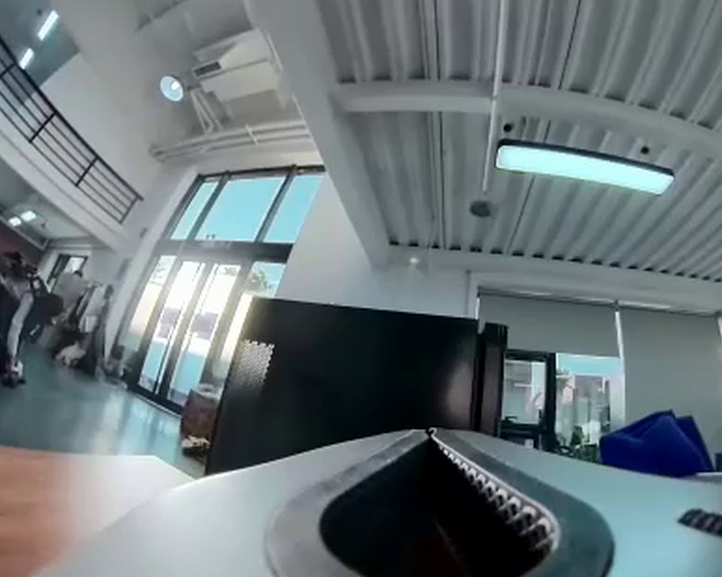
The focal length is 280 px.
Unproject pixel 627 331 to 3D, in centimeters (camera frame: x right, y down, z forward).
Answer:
(318.0, 52.8, 243.6)

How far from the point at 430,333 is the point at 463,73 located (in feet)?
5.914

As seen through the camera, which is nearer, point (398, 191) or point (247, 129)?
point (398, 191)

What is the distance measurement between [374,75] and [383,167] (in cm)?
80.7

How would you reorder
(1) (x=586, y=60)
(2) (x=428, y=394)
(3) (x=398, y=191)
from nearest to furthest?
(2) (x=428, y=394) → (1) (x=586, y=60) → (3) (x=398, y=191)

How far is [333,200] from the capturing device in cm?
411.0

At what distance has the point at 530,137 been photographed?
1.610 m

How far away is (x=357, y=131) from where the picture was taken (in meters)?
2.037

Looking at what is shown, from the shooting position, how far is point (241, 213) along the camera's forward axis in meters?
5.172

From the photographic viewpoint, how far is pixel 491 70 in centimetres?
131.6

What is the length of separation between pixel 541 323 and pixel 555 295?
1.259 ft

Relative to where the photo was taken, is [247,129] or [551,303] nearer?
[551,303]

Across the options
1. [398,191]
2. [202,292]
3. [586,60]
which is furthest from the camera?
[202,292]

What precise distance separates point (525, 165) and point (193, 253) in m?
5.454

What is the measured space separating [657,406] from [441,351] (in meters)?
3.877

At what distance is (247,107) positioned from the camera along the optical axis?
199.34 inches

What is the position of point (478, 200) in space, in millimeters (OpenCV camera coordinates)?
(829, -649, 1871)

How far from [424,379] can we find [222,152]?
6.707 meters

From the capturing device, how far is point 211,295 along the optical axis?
14.739 ft

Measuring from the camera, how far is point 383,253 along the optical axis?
10.971ft

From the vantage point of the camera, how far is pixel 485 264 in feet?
9.874

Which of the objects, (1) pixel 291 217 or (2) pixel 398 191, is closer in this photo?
(2) pixel 398 191

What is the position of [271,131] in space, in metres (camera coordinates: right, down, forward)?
(-1.718, -2.823, 4.864)
